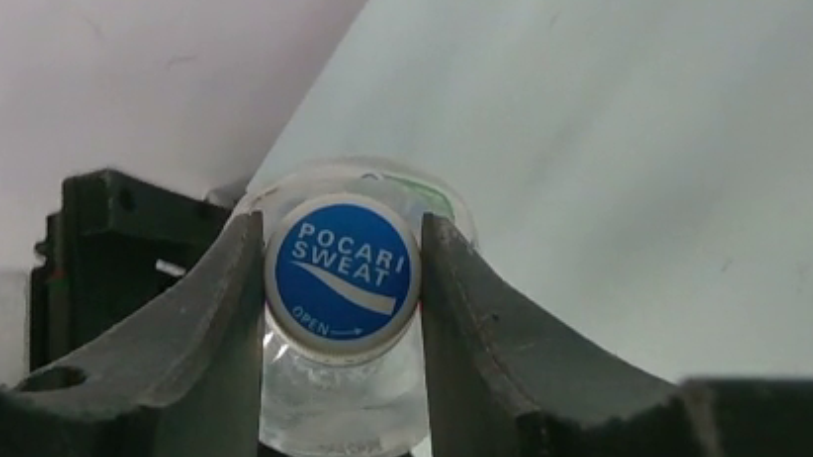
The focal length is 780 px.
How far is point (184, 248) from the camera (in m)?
0.271
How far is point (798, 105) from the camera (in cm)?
43.6
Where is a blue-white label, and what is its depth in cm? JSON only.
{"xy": [347, 275], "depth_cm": 11.0}
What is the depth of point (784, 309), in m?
0.402
